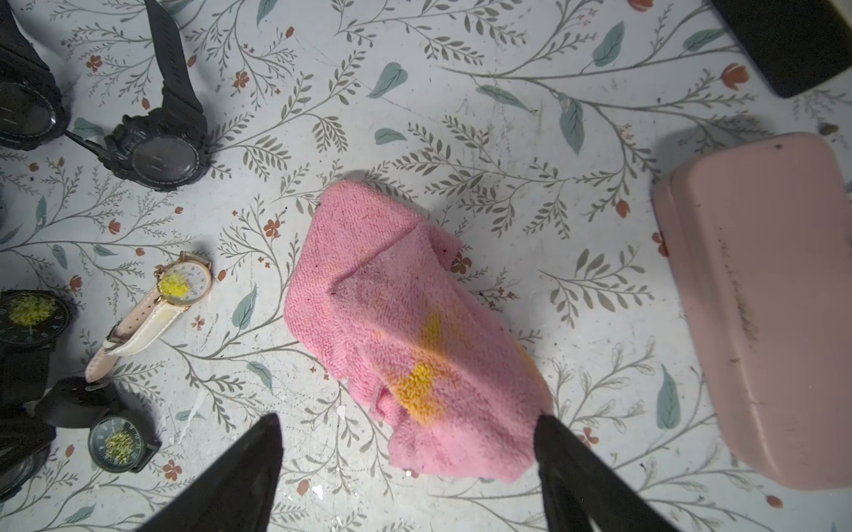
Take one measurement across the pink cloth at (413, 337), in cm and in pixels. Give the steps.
True size ≈ 17.9 cm
Edges: (316, 209), (520, 476)
Apparent size = √((520 - 316)² + (476 - 209)²) = 336 px
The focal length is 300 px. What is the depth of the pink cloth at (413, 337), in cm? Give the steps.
Distance = focal length · true size / apparent size = 300 · 17.9 / 336 = 16.0 cm
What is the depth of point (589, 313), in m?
0.190
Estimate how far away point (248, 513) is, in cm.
7.9
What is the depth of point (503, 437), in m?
0.123
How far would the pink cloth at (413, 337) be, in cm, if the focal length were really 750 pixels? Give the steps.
Distance = focal length · true size / apparent size = 750 · 17.9 / 336 = 40.0 cm
